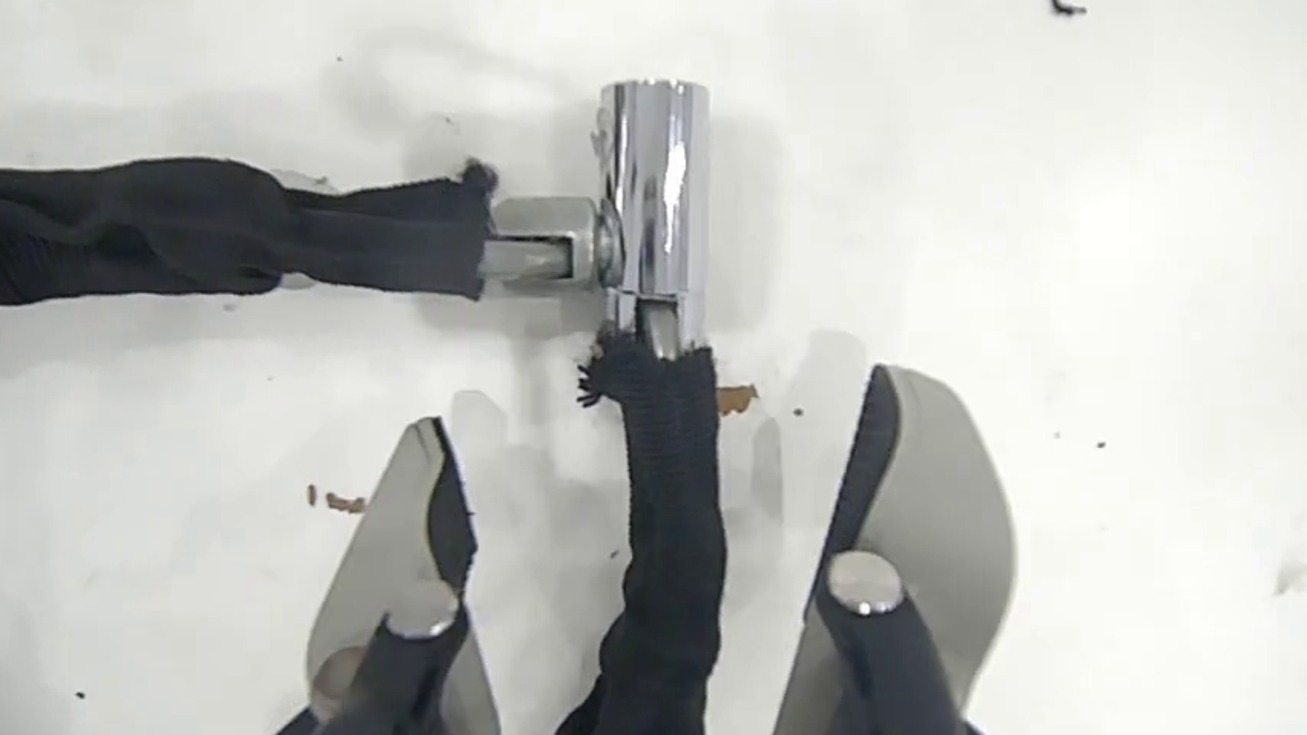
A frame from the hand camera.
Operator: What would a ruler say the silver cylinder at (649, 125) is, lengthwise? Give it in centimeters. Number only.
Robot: 4
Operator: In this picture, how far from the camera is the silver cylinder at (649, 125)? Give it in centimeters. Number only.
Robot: 11
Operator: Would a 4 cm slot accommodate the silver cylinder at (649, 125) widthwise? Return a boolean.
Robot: True
